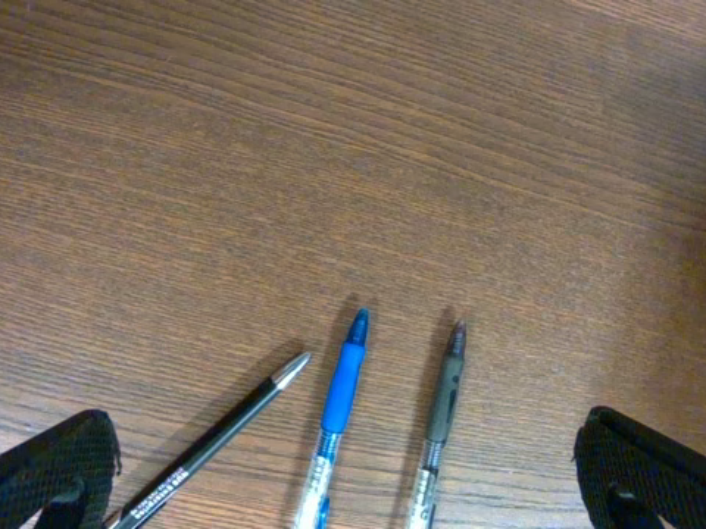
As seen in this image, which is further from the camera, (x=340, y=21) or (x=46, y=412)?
(x=340, y=21)

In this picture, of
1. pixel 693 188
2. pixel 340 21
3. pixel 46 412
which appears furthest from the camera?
pixel 693 188

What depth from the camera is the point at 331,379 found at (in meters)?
0.225

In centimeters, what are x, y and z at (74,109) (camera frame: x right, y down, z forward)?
(-12.5, -7.0, 21.4)

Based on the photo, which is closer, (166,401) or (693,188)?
(166,401)

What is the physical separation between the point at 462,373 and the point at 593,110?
0.152 m

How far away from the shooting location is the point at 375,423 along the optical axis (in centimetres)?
22.7

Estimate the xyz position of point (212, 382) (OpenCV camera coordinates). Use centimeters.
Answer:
(-6.4, 5.4, 21.8)

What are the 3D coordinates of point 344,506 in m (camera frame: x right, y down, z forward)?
(-0.004, 0.114, 0.224)

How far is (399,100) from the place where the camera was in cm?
23.3

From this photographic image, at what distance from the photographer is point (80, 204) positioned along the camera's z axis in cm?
21.3

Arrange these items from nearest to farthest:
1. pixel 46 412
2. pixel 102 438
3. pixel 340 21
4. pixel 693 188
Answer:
1. pixel 102 438
2. pixel 46 412
3. pixel 340 21
4. pixel 693 188

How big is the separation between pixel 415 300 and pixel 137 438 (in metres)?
0.142

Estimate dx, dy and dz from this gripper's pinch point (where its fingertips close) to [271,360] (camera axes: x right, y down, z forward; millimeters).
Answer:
(-37, 11, 126)

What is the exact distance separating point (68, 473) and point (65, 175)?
0.173 m

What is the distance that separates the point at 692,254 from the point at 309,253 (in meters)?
0.202

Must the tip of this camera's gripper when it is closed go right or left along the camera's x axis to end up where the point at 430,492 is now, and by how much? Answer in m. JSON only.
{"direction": "right", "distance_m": 0.037}

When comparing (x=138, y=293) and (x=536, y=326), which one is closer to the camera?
(x=138, y=293)

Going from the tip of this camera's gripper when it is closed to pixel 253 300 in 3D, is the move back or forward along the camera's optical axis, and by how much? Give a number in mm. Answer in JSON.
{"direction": "forward", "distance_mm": 126}

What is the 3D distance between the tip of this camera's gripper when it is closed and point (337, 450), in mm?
140

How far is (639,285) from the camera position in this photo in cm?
24.7

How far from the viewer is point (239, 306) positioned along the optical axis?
0.723 ft

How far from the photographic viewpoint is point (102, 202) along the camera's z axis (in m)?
0.214

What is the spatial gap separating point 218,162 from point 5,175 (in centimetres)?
9.2

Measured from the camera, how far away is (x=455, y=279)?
23.4cm

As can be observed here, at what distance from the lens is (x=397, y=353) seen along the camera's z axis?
0.229 metres

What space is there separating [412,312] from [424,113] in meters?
0.097
